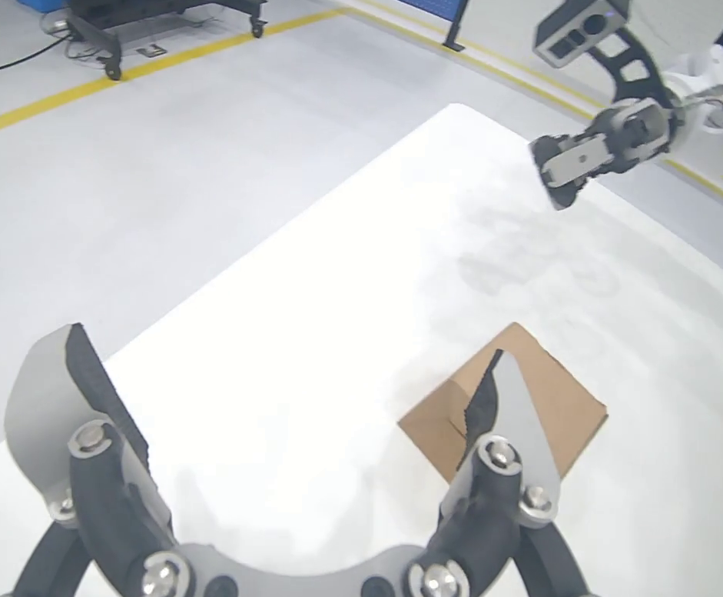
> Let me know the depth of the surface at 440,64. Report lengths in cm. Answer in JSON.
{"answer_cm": 260.5}
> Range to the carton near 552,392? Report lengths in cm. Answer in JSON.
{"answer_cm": 24.6}
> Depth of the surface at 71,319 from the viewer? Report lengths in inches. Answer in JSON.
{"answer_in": 33.5}
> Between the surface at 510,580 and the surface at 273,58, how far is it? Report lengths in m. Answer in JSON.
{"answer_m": 2.440}
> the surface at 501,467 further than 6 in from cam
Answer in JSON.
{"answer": false}
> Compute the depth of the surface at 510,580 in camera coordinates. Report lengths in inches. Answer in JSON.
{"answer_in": 9.3}
